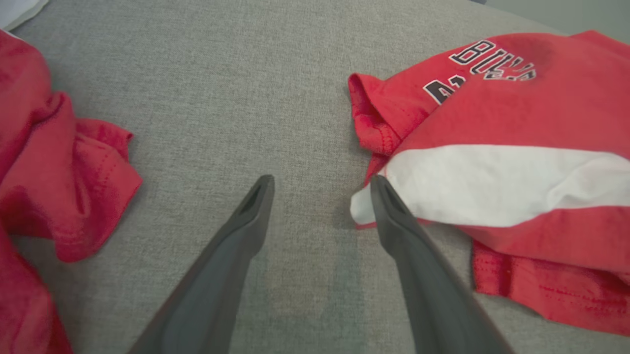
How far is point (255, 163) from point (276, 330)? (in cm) 8.1 centimeters
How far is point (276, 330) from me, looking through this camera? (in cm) 10.9 centimeters
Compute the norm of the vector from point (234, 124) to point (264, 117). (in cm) 1.7 centimeters
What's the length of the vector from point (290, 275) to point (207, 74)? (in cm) 12.4 centimeters
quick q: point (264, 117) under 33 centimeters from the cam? yep
